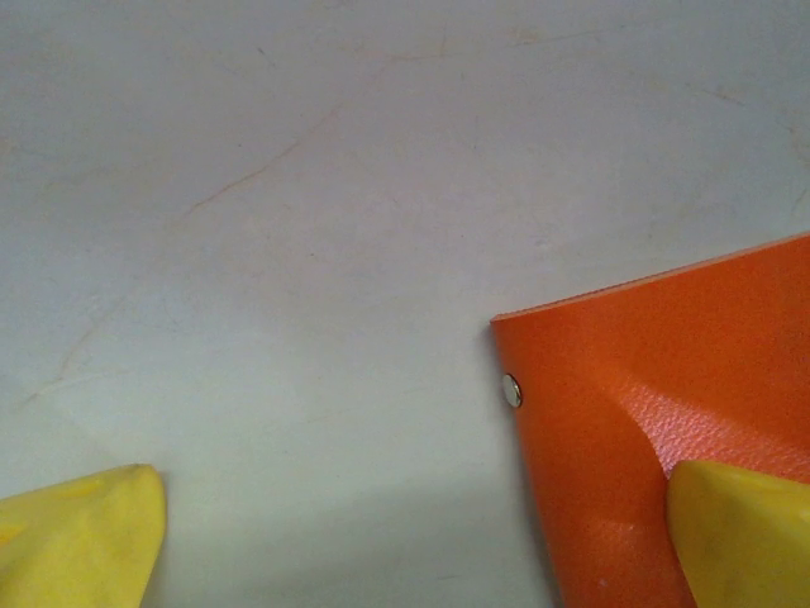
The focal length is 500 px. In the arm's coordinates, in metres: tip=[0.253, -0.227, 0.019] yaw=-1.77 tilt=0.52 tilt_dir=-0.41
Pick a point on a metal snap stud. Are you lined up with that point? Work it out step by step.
Metal snap stud: at (513, 390)
Going straight down, the gripper lands at: (410, 479)
Gap right in the picture ≈ 0.019 m
Gap up in the picture ≈ 0.017 m
Picture right, in the arm's axes = (cos(yaw), sin(yaw)) = (cos(-1.77), sin(-1.77)) = (-0.198, -0.980)
Picture up, in the arm's axes = (-sin(yaw), cos(yaw)) = (0.980, -0.198)
Move = gap right × picture right + gap up × picture up = 0.019 × (-0.198, -0.980) + 0.017 × (0.980, -0.198) = (0.013, -0.022) m
Target = tip + move = (0.253, -0.227) + (0.013, -0.022) = (0.266, -0.249) m
Distance to move = √(0.013² + (-0.022)²) = 0.026 m
Lined up (within 0.02 m)? 0.026 ≥ 0.02, so no
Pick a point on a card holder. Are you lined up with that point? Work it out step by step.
Card holder: at (660, 418)
Going straight down, the gripper lands at: (410, 479)
Gap right in the picture ≈ 0.044 m
Gap up in the picture ≈ 0.013 m
Picture right, in the arm's axes = (cos(yaw), sin(yaw)) = (cos(-1.77), sin(-1.77)) = (-0.198, -0.980)
Picture up, in the arm's axes = (-sin(yaw), cos(yaw)) = (0.980, -0.198)
Move = gap right × picture right + gap up × picture up = 0.044 × (-0.198, -0.980) + 0.013 × (0.980, -0.198) = (0.004, -0.046) m
Target = tip + move = (0.253, -0.227) + (0.004, -0.046) = (0.257, -0.273) m
Distance to move = √(0.004² + (-0.046)²) = 0.046 m
Lined up (within 0.02 m)? 0.046 ≥ 0.02, so no
